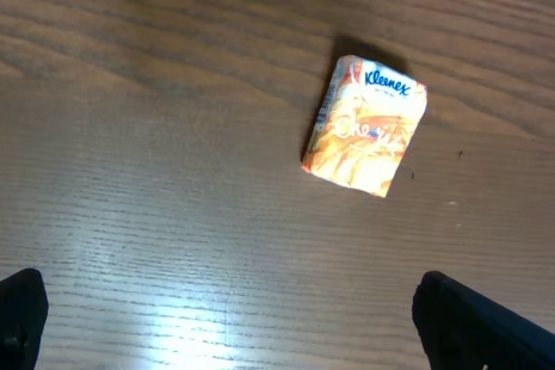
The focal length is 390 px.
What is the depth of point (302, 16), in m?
0.24
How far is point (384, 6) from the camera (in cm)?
24.9
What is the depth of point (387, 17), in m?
0.25
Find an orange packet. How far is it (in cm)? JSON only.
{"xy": [375, 100], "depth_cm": 22.6}
